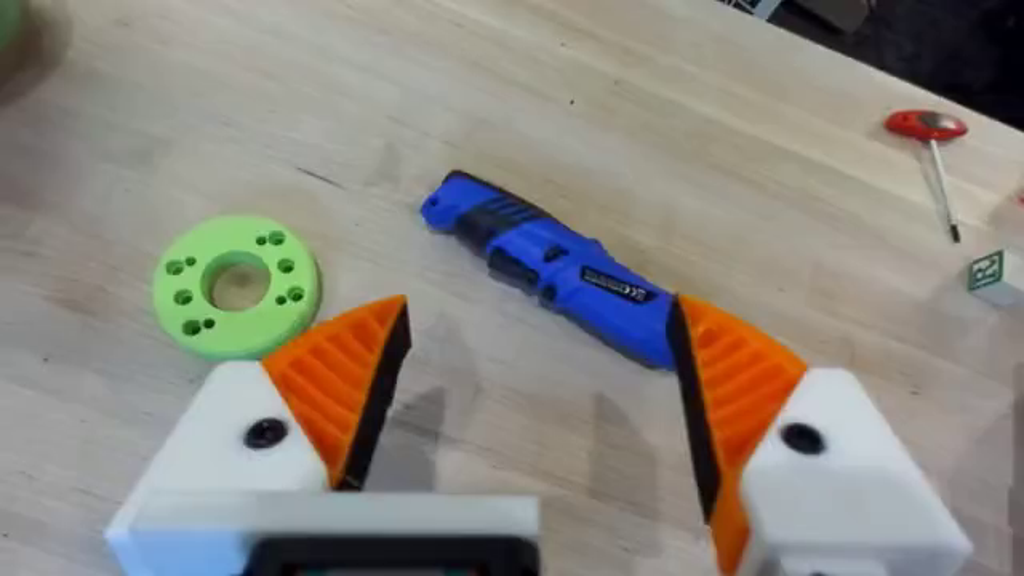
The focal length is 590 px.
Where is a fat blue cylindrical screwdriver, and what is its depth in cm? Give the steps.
Pixel: (551, 268)
Opposite edges: (539, 302), (580, 235)
Size in the image = √((580 − 539)² + (302 − 235)²) = 79 px
Actual size ≈ 5.1 cm
Depth = focal length × actual size ÷ size in the image = 590 × 5.1 ÷ 79 = 38.1 cm
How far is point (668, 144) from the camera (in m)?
0.471
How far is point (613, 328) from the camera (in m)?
0.371
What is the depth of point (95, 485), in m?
0.311
